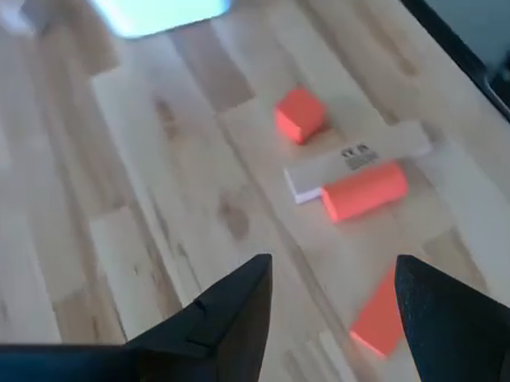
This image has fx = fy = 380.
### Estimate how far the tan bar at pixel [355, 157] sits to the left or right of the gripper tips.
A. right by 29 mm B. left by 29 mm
A. right by 29 mm

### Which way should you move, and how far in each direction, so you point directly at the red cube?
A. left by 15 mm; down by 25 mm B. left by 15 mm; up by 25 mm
B. left by 15 mm; up by 25 mm

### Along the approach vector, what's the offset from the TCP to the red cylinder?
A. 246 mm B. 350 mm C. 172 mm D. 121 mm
C. 172 mm

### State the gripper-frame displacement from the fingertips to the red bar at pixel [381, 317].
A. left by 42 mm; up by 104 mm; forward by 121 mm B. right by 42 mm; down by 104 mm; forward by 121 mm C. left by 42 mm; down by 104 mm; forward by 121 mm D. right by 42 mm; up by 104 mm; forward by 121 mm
B. right by 42 mm; down by 104 mm; forward by 121 mm

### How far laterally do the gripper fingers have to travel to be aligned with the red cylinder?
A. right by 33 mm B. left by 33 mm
A. right by 33 mm

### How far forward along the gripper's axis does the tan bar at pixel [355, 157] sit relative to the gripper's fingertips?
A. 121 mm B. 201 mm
B. 201 mm

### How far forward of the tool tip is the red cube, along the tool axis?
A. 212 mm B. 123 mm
A. 212 mm

